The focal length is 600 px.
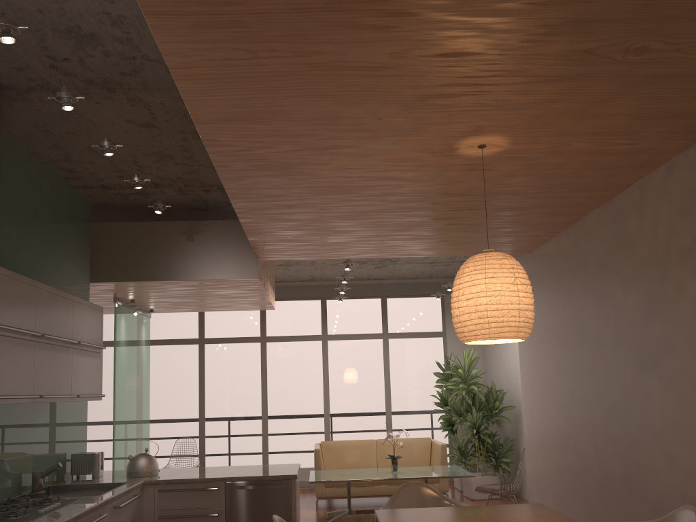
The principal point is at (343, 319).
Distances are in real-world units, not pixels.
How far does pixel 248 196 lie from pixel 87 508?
2.13 m

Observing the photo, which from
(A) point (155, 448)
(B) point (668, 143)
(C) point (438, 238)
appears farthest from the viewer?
(A) point (155, 448)

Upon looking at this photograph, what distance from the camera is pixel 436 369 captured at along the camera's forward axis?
10042mm

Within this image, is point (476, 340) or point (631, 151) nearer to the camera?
point (476, 340)

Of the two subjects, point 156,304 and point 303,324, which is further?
point 303,324

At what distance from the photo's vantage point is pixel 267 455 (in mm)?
9752

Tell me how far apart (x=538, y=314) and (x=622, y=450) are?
68.9 inches

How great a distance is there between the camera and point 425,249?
542 centimetres

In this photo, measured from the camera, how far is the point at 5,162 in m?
4.11

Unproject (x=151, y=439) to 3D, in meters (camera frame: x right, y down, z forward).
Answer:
(-3.12, 1.95, 9.72)

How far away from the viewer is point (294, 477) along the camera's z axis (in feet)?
15.5

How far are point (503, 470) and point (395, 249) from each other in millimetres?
4343

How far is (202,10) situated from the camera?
1969mm

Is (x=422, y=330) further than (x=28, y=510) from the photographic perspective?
Yes

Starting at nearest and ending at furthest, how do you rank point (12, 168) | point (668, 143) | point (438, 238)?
1. point (668, 143)
2. point (12, 168)
3. point (438, 238)

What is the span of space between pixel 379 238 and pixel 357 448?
4.42m

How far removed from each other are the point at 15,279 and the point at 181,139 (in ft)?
5.20

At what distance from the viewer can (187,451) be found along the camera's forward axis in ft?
31.9

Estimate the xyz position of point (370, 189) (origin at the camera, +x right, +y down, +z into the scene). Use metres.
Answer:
(0.17, -0.81, 3.78)

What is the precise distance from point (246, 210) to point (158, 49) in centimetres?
118

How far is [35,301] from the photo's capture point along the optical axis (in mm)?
3670

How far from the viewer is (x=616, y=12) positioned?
2049 mm

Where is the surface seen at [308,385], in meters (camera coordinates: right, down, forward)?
(-0.58, 1.09, 9.92)
